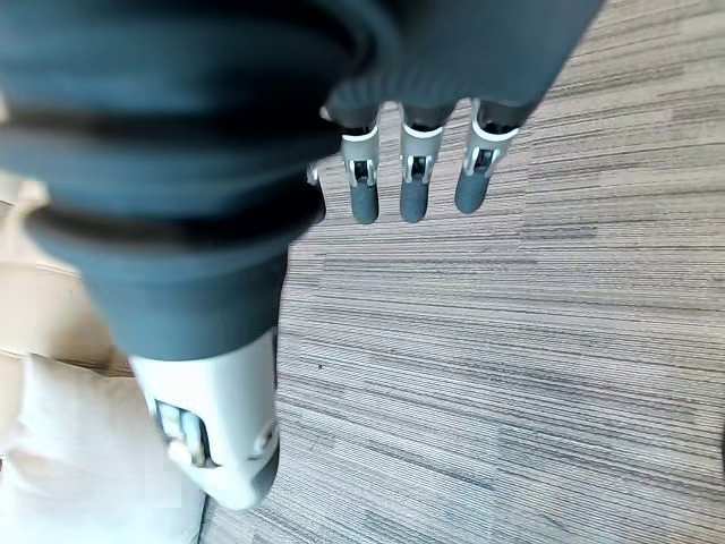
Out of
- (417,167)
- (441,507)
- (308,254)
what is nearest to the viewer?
(417,167)

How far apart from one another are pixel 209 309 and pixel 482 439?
0.612 metres

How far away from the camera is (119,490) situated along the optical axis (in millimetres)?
702

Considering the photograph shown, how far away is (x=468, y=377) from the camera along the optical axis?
1.999ft

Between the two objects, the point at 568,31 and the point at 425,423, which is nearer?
the point at 568,31

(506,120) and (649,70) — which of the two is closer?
(506,120)

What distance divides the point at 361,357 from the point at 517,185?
0.437 metres

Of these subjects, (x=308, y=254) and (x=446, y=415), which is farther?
(x=308, y=254)

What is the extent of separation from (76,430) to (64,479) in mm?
89

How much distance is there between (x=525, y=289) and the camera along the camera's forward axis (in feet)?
1.968

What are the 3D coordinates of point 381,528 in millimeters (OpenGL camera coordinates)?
(60, -410, -613)

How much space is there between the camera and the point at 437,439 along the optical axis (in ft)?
1.989

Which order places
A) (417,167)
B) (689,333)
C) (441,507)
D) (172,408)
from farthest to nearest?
(441,507)
(689,333)
(417,167)
(172,408)

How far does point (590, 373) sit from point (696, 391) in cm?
11.6

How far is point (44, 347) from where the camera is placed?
0.740 m

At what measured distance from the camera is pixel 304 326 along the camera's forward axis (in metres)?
0.831

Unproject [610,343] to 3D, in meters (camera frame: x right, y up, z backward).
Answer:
(0.383, -0.080, -0.519)

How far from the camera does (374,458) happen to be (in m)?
0.656

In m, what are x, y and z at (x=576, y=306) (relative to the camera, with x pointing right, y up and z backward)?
(0.356, -0.027, -0.555)

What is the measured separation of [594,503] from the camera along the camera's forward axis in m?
0.478

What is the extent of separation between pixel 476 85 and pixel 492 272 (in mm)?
610

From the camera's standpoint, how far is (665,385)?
474 millimetres

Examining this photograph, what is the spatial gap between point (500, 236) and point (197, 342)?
66.4cm
